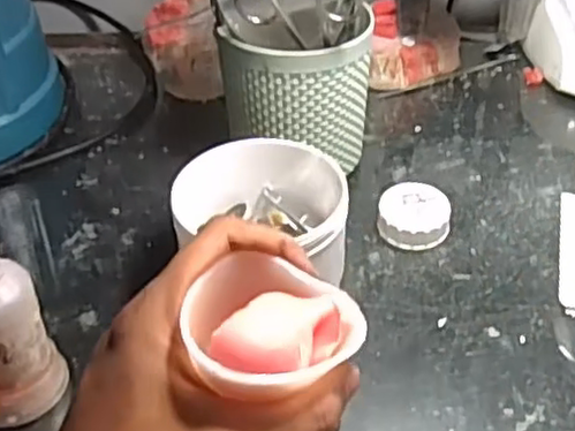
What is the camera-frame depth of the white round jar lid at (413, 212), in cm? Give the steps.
Edges: (376, 216), (451, 216)
Physical span across the line of sight ≈ 4.6 cm
Span in the image = 451 − 376 = 75 px
Focal length ≈ 750 px
Distance = focal length × physical span / span in the image = 750 × 4.6 / 75 = 46.0 cm
